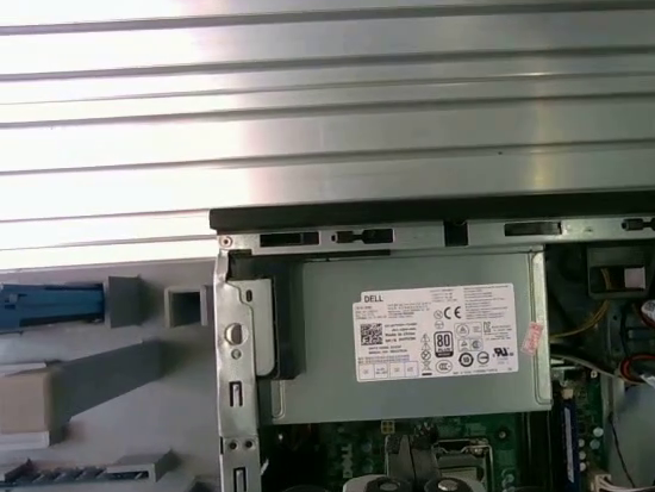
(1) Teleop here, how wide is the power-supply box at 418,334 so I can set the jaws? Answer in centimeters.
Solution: My estimate is 7.6 centimeters.
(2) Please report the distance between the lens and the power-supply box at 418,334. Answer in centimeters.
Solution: Approximately 22.3 centimeters.
